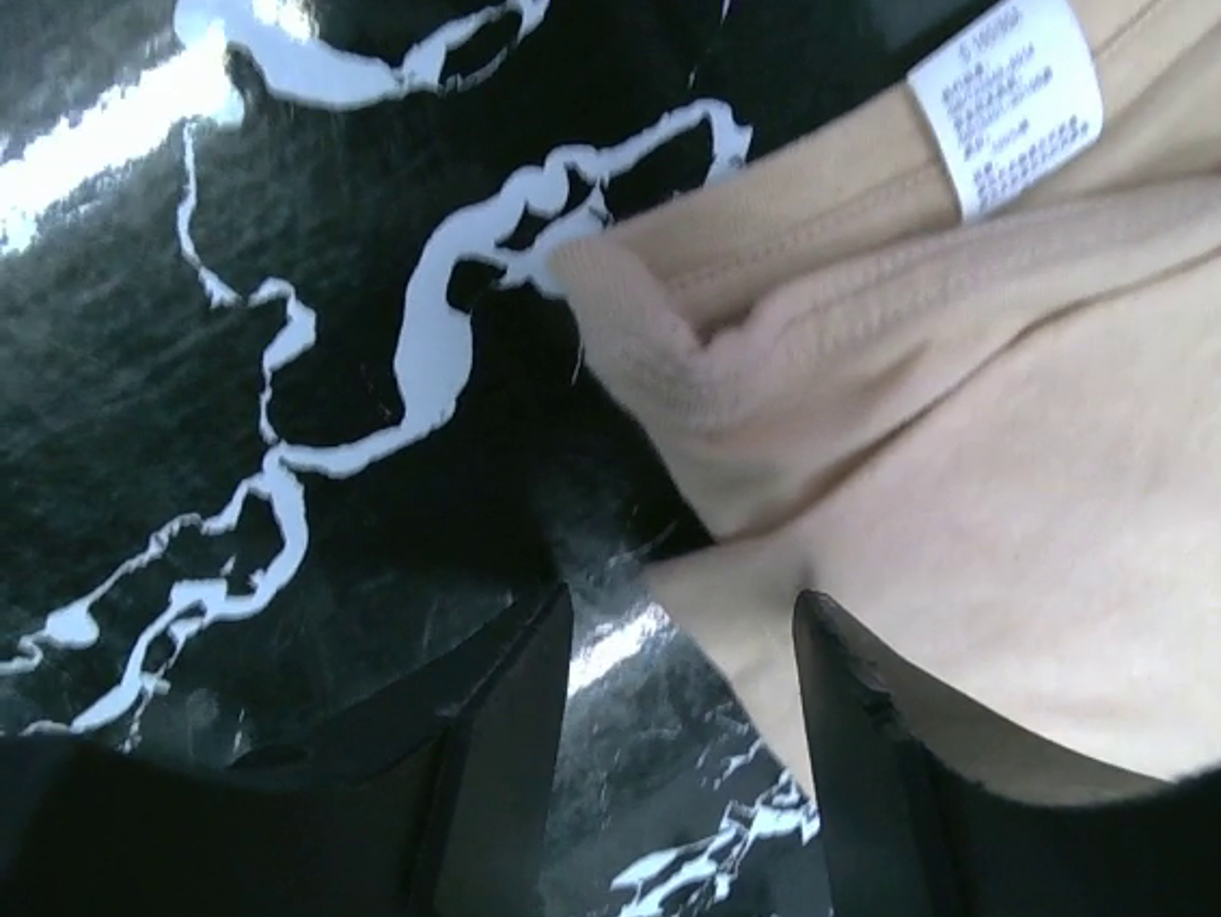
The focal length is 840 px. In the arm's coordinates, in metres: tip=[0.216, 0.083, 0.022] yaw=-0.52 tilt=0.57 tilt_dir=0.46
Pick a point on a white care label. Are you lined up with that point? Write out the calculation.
White care label: pixel (1008, 93)
Where the gripper would land: (670, 596)
Gap right in the picture ≈ 0.056 m
Gap up in the picture ≈ 0.086 m
Picture right, in the arm's axes = (cos(yaw), sin(yaw)) = (cos(-0.52), sin(-0.52)) = (0.868, -0.497)
Picture up, in the arm's axes = (-sin(yaw), cos(yaw)) = (0.497, 0.868)
Move = gap right × picture right + gap up × picture up = 0.056 × (0.868, -0.497) + 0.086 × (0.497, 0.868) = (0.091, 0.047) m
Target = tip + move = (0.216, 0.083) + (0.091, 0.047) = (0.307, 0.130) m
Distance to move = √(0.091² + 0.047²) = 0.102 m
Lined up (within 0.02 m)? 0.102 ≥ 0.02, so no
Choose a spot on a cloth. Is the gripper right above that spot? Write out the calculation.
Cloth: pixel (1062, 434)
Where the gripper would land: (670, 596)
Gap right in the picture ≈ 0.078 m
Gap up in the picture ≈ 0.026 m
Picture right, in the arm's axes = (cos(yaw), sin(yaw)) = (cos(-0.52), sin(-0.52)) = (0.868, -0.497)
Picture up, in the arm's axes = (-sin(yaw), cos(yaw)) = (0.497, 0.868)
Move = gap right × picture right + gap up × picture up = 0.078 × (0.868, -0.497) + 0.026 × (0.497, 0.868) = (0.081, -0.016) m
Target = tip + move = (0.216, 0.083) + (0.081, -0.016) = (0.297, 0.067) m
Distance to move = √(0.081² + (-0.016)²) = 0.083 m
Lined up (within 0.02 m)? 0.083 ≥ 0.02, so no
